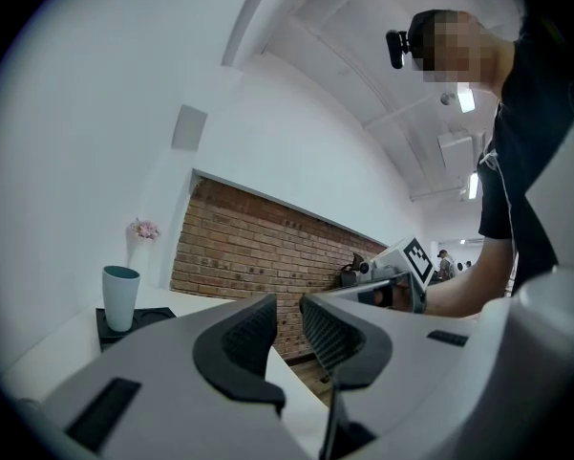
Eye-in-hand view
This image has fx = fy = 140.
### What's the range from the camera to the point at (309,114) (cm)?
Its depth is about 117 centimeters.

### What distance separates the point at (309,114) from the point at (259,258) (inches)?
Around 55 inches.

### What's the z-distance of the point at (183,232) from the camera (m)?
Somewhere near 0.76 meters.

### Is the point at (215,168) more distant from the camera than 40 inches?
No.

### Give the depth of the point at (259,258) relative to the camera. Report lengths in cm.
Close to 100 centimeters.

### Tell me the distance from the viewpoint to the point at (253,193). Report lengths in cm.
92 centimeters or so.

